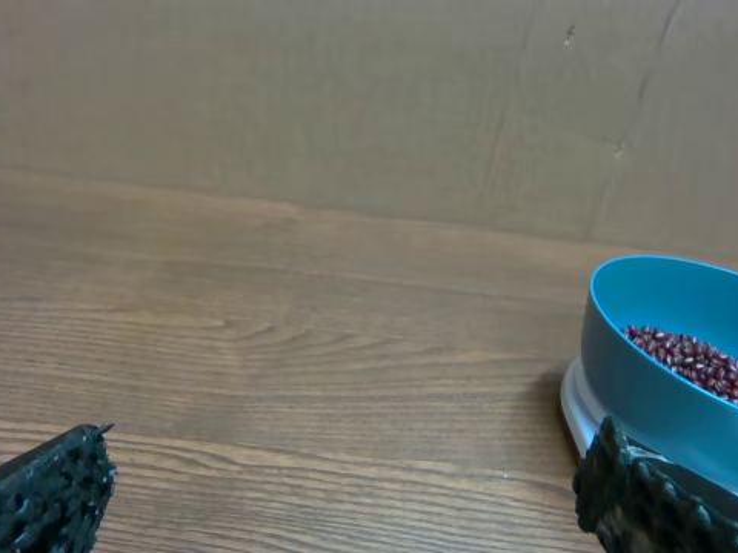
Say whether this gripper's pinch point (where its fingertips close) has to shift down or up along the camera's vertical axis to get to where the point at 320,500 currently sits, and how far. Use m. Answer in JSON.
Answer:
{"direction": "down", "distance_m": 0.088}

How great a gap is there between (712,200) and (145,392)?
26.02 inches

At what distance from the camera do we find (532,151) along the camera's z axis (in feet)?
1.929

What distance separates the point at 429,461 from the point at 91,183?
50.6 centimetres

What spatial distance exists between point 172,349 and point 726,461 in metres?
0.335

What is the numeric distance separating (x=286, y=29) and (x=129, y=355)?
0.372 metres

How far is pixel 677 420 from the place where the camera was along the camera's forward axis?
25.1cm

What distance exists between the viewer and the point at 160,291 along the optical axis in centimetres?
41.1

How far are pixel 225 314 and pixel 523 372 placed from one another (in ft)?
0.788

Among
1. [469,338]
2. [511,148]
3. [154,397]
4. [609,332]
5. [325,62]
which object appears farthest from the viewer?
[511,148]

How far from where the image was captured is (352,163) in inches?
23.36

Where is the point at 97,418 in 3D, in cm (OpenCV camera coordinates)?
(-16.2, 8.5, 29.1)

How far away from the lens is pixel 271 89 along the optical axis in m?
0.552

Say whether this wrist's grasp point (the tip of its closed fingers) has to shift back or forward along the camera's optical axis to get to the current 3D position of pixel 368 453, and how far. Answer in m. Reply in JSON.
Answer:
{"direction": "forward", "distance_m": 0.206}

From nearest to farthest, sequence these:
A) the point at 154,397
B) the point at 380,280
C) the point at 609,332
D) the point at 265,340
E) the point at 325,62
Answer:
the point at 609,332
the point at 154,397
the point at 265,340
the point at 380,280
the point at 325,62

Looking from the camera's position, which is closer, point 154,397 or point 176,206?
point 154,397

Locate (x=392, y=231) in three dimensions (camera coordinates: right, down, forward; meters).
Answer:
(0.027, -0.052, 0.578)

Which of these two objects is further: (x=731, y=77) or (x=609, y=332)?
(x=731, y=77)

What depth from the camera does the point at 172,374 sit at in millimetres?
333

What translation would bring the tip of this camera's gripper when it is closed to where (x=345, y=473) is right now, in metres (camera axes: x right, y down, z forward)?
(-0.010, 0.080, 0.192)

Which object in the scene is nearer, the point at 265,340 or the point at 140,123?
the point at 265,340

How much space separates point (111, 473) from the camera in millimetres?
96

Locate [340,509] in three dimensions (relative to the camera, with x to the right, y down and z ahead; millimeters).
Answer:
(-15, 125, 267)

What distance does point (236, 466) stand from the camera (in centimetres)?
27.9

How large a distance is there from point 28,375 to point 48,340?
36mm

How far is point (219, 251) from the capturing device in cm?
48.4

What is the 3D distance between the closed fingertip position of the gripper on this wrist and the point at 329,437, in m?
0.224
